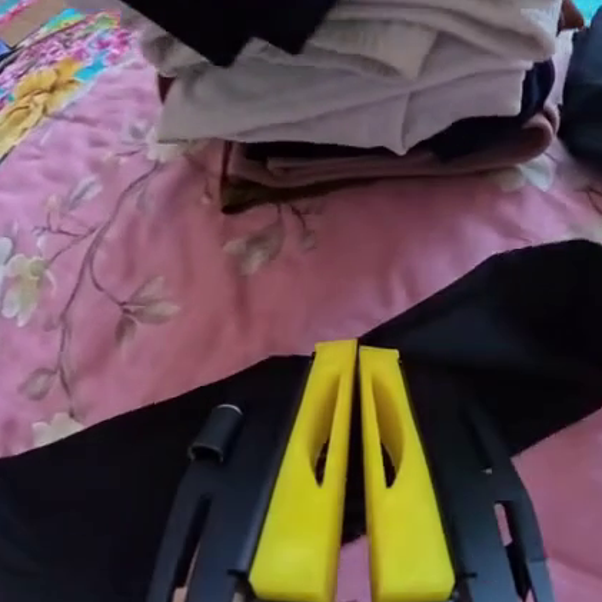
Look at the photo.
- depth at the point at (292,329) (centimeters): 28
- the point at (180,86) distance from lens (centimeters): 26
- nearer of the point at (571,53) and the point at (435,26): point at (435,26)
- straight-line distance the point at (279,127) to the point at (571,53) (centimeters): 32
